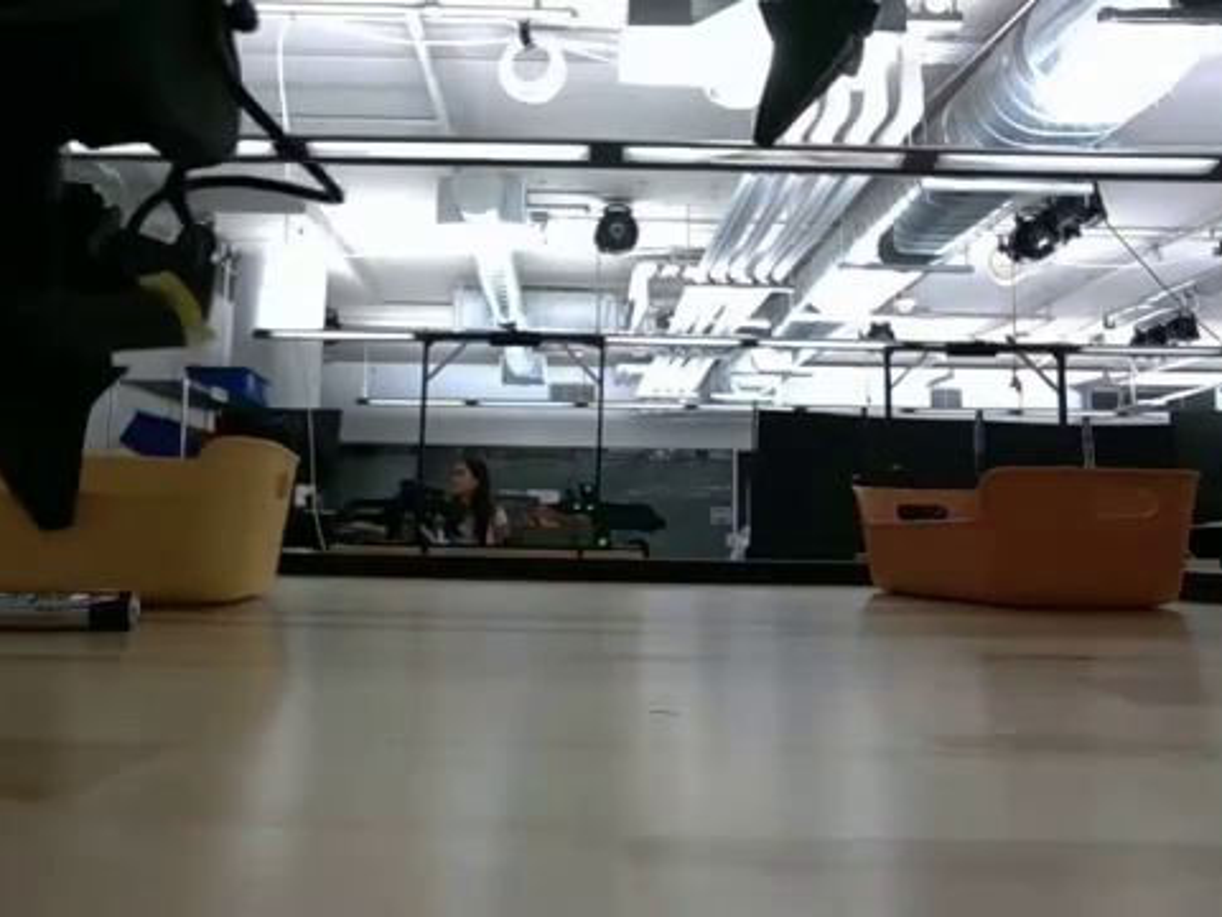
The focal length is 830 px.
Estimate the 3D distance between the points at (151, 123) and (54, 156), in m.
0.061
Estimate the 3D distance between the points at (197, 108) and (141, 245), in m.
0.083
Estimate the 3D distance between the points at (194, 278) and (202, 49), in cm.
10.7
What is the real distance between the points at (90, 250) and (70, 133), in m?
0.048
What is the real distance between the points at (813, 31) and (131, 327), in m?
0.417
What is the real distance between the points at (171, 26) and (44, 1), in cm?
4.4
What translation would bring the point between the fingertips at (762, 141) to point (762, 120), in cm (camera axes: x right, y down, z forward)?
-0.2, -1.0, -0.8
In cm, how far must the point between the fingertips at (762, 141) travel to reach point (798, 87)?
3.8
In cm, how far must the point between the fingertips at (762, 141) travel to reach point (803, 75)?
4.5
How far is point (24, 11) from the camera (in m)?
0.296
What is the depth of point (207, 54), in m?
0.318
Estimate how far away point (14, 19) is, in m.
0.296
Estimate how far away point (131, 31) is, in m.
0.285
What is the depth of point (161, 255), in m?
0.374
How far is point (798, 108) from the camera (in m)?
0.519
